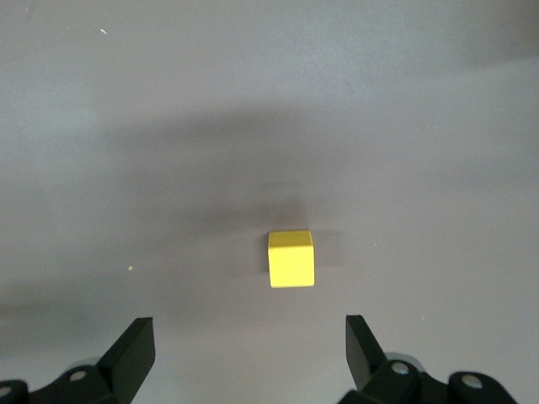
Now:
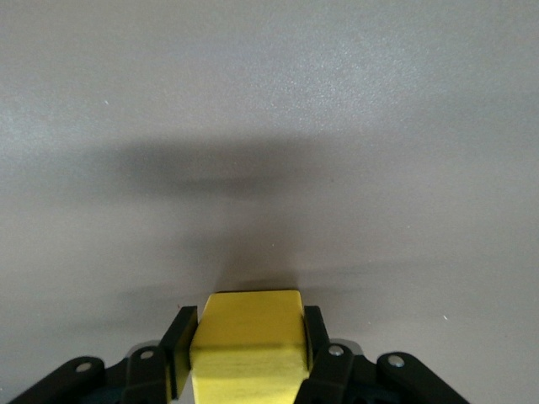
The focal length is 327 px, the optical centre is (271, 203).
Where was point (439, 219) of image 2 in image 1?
[383, 208]
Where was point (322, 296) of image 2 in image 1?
[333, 243]
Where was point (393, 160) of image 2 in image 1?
[362, 185]
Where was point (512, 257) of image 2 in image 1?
[415, 224]
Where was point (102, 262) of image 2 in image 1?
[235, 231]
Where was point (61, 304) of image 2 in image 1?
[215, 250]
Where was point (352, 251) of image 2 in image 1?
[345, 223]
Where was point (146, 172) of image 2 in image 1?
[257, 192]
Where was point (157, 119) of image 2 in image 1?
[263, 170]
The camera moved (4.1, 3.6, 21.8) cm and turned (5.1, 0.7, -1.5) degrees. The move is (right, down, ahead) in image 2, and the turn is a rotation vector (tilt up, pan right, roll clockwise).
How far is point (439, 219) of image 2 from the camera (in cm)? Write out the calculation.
In image 1: (383, 208)
Lens distortion: small
With the camera's turn undone = (383, 208) rotated by (-5.1, -0.7, 1.5) degrees = (379, 240)
Shift in x = 379 - 439 = -60 px
Pixels from centre = 379 - 271 = 108 px
Depth = (focal length × move right - pixels from centre × move ahead) / shift = (327 × 4.1 - 108 × 21.8) / (-60) = (1340.7 - 2354.4) / (-60) = -1013.7 / (-60) = 16.9 cm
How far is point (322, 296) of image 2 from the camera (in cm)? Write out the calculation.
In image 1: (333, 243)
Lens distortion: small
With the camera's turn undone = (333, 243) rotated by (-5.1, -0.7, 1.5) degrees = (328, 274)
Shift in y = 274 - 296 = -22 px
Pixels from centre = 274 - 203 = 71 px
Depth = (focal length × move down - pixels from centre × move ahead) / shift = (327 × 3.6 - 71 × 21.8) / (-22) = (1177.2 - 1547.8) / (-22) = -370.6 / (-22) = 16.8 cm
